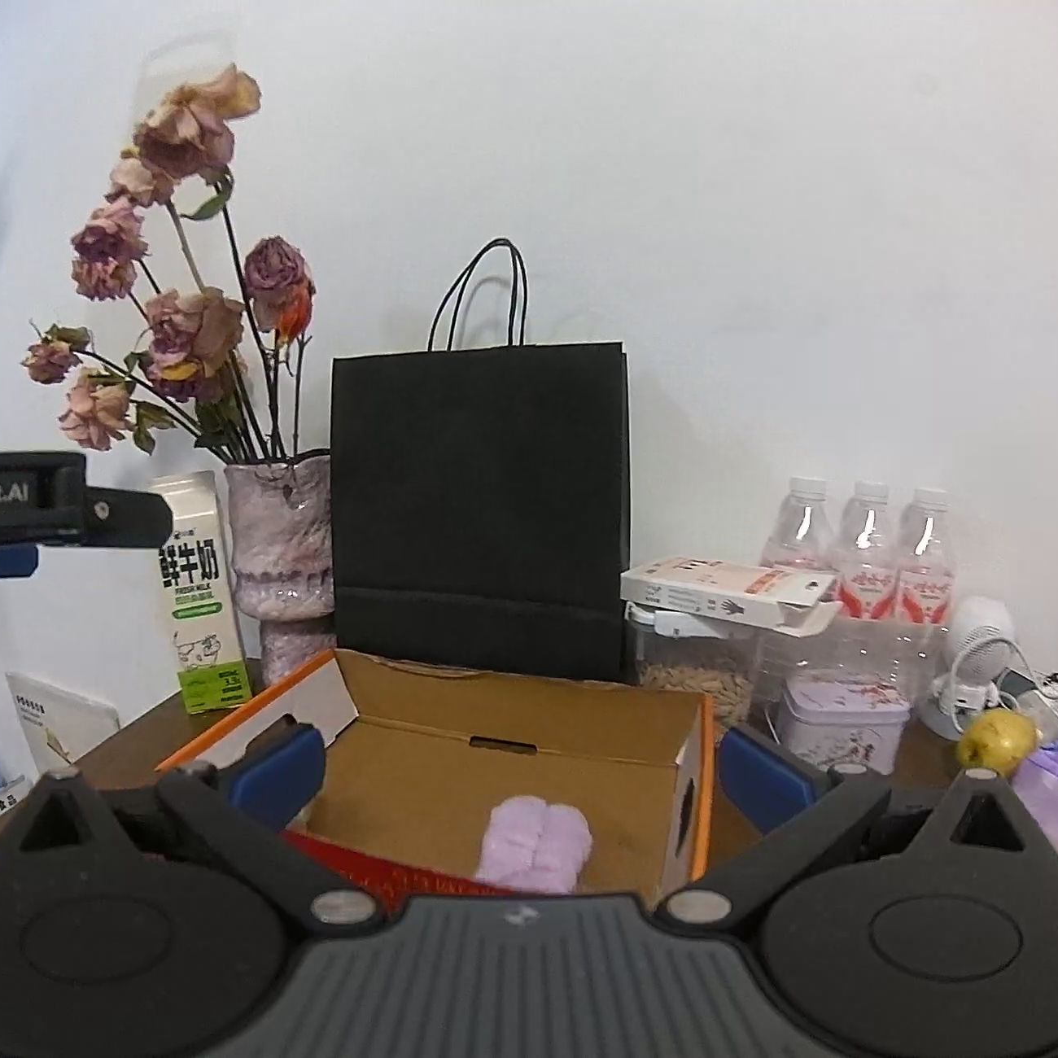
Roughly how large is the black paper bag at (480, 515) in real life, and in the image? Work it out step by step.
True span ≈ 25.8 cm
Edges: (479, 349), (482, 668)
Apparent span = √((482 − 479)² + (668 − 349)²) = 319 px
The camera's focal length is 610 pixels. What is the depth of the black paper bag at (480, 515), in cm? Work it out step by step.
Distance from the camera = focal length × true span ÷ apparent span = 610 × 25.8 ÷ 319 = 49.3 cm
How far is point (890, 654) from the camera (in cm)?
47.4
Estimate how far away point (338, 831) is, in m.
0.393
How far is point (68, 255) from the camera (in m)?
0.625
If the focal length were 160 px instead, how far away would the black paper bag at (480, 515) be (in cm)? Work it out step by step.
Distance from the camera = focal length × true span ÷ apparent span = 160 × 25.8 ÷ 319 = 12.9 cm
